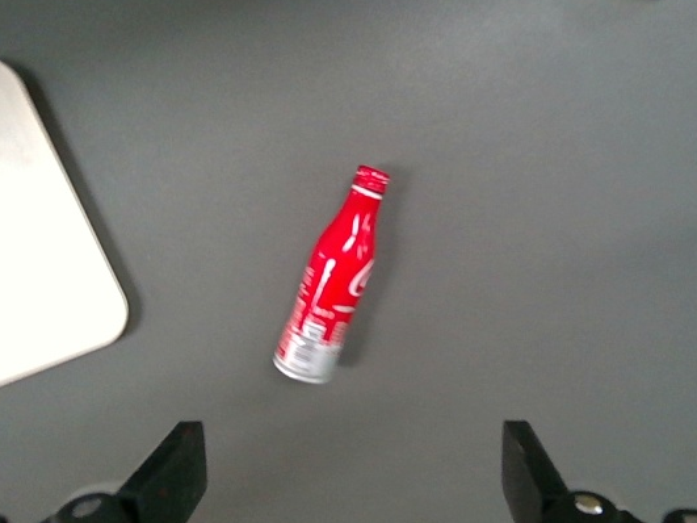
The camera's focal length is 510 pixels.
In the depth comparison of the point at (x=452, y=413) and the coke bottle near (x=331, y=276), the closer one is the coke bottle near (x=331, y=276).
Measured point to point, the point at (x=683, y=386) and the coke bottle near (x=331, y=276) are 36 cm apart.
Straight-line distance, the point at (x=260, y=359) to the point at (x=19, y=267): 23 cm.
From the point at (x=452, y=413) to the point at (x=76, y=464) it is 37 cm.
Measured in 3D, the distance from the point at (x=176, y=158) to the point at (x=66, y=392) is 25 cm.
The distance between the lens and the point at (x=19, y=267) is 47 cm.
